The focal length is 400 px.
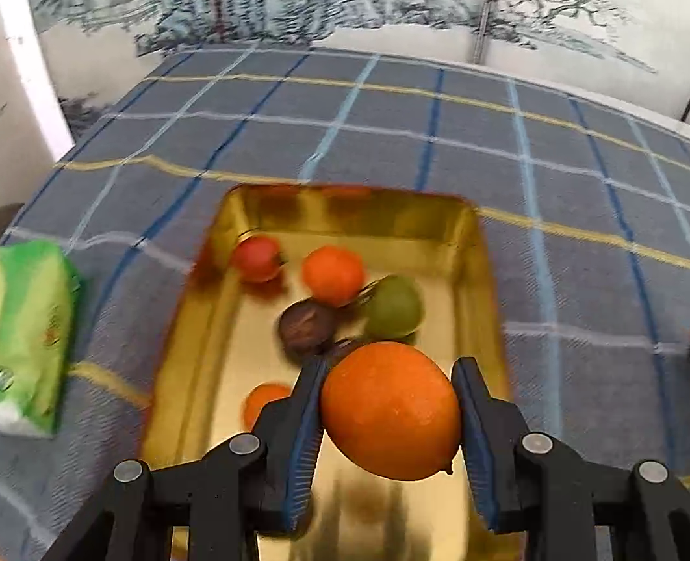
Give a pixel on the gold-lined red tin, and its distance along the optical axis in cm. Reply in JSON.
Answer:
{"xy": [478, 272], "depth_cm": 24.4}

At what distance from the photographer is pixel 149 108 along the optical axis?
455 mm

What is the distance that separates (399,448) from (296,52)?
62.4 cm

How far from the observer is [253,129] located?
1.342 feet

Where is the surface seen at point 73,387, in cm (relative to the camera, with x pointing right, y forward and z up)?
(-17.5, 20.6, -6.8)

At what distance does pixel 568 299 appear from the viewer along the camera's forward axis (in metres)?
0.268

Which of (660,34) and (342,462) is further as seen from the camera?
(660,34)

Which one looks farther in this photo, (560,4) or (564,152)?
(560,4)

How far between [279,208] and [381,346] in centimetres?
20.4

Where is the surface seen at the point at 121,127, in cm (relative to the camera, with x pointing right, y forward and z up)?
(-29.3, 42.8, 19.0)

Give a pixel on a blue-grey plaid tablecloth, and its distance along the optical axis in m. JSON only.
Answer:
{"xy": [589, 240], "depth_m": 0.308}

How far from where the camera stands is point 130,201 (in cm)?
33.2

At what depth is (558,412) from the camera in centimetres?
21.7

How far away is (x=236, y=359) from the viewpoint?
0.803ft

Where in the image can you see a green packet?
(14, 337)

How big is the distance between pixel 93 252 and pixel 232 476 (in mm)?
297

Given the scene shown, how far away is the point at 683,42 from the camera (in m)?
0.465

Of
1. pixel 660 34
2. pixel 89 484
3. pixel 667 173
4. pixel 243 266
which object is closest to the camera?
pixel 89 484

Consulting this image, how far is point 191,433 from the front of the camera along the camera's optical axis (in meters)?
0.212

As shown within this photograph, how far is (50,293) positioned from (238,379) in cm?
15.0
